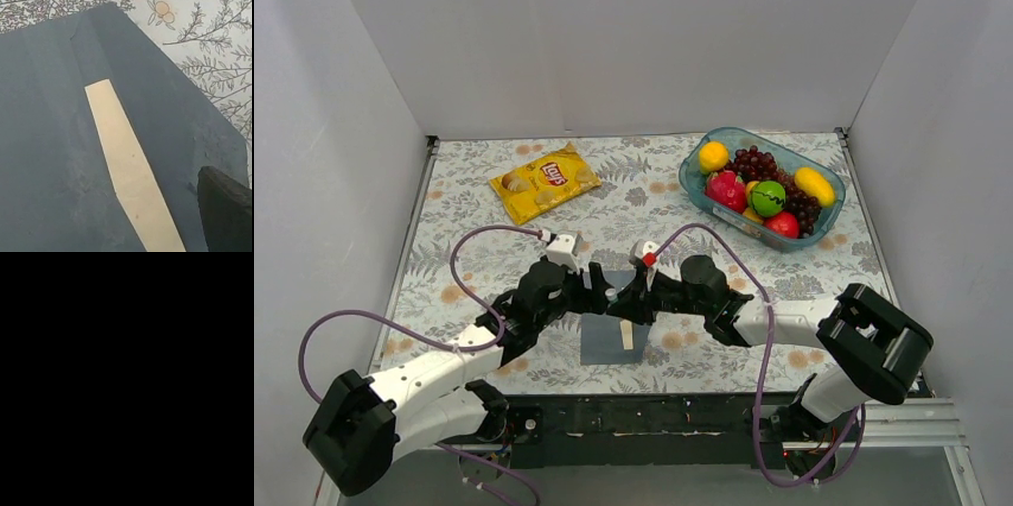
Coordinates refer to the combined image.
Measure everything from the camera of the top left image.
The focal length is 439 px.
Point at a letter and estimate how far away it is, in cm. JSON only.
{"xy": [140, 186], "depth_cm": 25.9}
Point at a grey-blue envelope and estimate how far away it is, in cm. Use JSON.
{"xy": [30, 186], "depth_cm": 24.0}
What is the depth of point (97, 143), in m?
0.256
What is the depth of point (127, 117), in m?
0.265
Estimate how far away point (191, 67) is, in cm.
28.7
